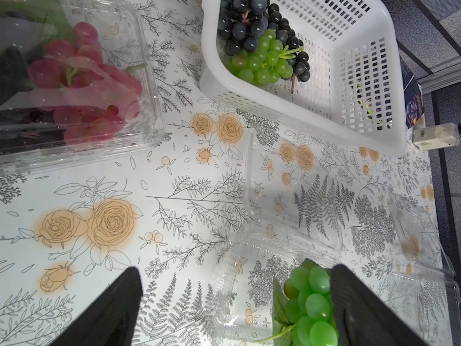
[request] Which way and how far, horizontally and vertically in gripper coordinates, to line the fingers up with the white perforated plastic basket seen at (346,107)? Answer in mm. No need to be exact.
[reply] right: 209 mm and down: 55 mm
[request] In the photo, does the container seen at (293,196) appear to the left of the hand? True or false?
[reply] false
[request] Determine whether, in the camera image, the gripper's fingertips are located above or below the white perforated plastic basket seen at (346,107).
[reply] below
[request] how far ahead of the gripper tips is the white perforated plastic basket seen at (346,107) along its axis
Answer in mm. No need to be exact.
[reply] around 350 mm
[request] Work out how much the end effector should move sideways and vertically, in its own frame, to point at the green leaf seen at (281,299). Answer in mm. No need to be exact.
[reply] right: 48 mm and down: 146 mm
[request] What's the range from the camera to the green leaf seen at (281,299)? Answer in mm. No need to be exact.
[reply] around 231 mm
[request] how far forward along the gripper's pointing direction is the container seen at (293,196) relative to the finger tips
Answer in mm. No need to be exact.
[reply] around 222 mm
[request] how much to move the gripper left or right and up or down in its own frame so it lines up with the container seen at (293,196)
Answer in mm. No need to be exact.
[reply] right: 92 mm and down: 143 mm
